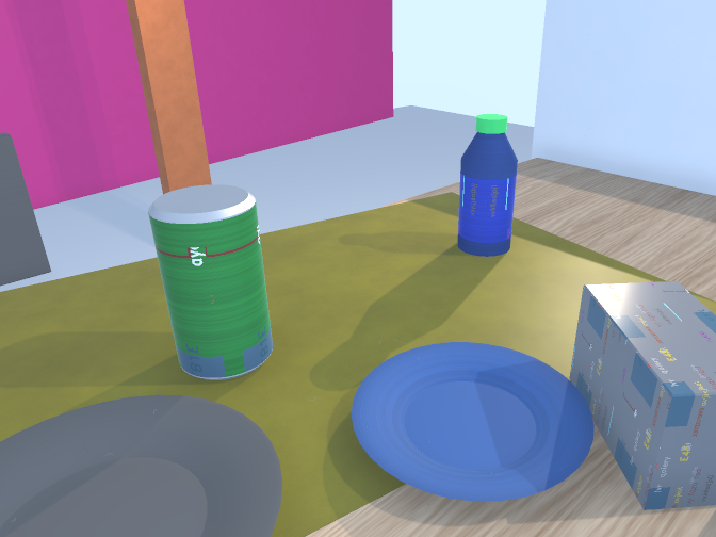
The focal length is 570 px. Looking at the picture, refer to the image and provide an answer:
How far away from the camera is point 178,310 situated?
383mm

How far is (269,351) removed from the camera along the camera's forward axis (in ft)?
1.377

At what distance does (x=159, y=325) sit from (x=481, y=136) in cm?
33.2

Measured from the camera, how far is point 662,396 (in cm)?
26.1

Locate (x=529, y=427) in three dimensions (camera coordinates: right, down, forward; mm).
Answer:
(103, 96, 339)

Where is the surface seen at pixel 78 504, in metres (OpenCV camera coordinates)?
(-0.143, 0.121, 0.307)

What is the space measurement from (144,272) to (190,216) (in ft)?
0.798

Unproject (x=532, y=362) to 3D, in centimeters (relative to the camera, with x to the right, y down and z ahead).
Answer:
(11.8, 6.4, 38.1)

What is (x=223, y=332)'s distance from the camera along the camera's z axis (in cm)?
38.5

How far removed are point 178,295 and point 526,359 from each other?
9.22 inches

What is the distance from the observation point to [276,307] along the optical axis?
49.5cm

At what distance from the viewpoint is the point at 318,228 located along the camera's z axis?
65.8cm

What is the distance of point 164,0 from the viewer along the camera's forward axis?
7.873 ft

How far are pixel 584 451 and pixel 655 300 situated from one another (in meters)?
0.101

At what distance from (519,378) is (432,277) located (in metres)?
0.178

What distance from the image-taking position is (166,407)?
356 millimetres

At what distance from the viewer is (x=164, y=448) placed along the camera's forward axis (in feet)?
1.107

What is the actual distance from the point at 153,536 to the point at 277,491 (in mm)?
62
